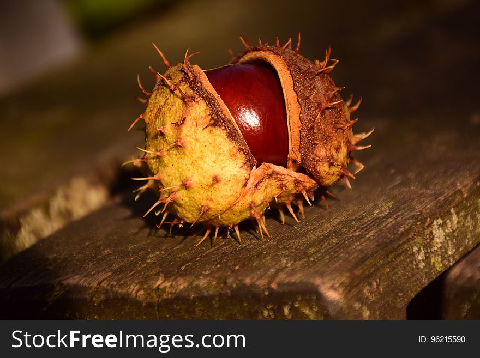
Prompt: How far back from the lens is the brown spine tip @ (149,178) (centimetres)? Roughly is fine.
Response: Looks like 23cm.

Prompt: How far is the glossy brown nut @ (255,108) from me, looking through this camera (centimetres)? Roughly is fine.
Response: The camera is 23cm from the glossy brown nut @ (255,108).

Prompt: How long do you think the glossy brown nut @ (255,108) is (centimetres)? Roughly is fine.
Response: It's 3cm long.

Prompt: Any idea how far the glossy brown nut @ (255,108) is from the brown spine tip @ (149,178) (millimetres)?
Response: Roughly 34mm.

